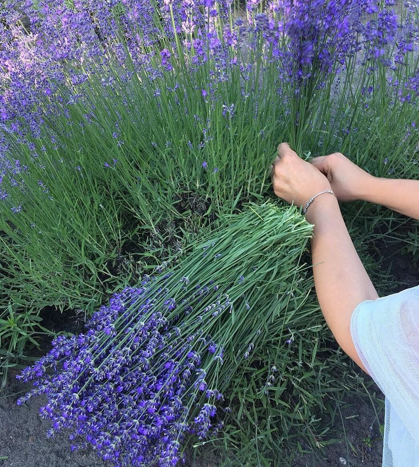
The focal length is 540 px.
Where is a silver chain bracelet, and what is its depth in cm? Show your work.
Location: (313, 198)
Opposite edges: (303, 209), (331, 189)
Apparent span = √((331 - 303)² + (209 - 189)²) = 34 px
Real span ≈ 5.7 cm
Depth = focal length × real span / apparent span = 540 × 5.7 / 34 = 90.5 cm
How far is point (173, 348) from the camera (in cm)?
84.5
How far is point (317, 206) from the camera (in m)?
0.884
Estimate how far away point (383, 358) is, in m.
0.679
